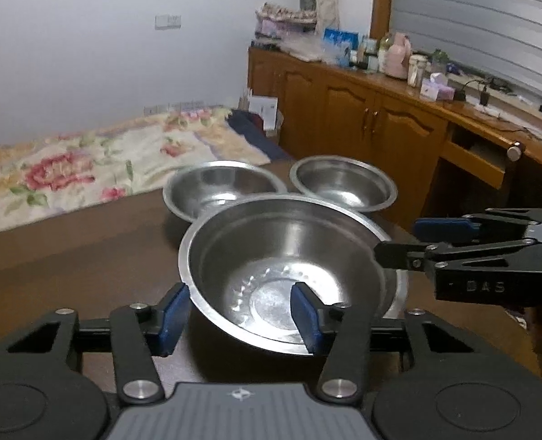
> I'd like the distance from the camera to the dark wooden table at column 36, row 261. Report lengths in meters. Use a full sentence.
The camera is separated from the dark wooden table at column 36, row 261 by 0.28 m.
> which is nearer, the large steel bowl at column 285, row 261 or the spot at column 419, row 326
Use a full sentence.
Of the large steel bowl at column 285, row 261 and the spot at column 419, row 326, nearest the camera position is the spot at column 419, row 326.
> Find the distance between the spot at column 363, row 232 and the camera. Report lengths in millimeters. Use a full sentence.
Measured from the camera, the spot at column 363, row 232 is 296 mm away.
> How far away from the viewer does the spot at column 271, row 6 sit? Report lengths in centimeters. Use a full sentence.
In this image, the depth of the spot at column 271, row 6 is roughly 194 cm.
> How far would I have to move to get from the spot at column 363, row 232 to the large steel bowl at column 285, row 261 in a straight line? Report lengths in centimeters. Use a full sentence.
A straight line from the spot at column 363, row 232 to the large steel bowl at column 285, row 261 would be 8 cm long.
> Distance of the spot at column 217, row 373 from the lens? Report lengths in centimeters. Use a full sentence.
The spot at column 217, row 373 lies at roughly 22 cm from the camera.
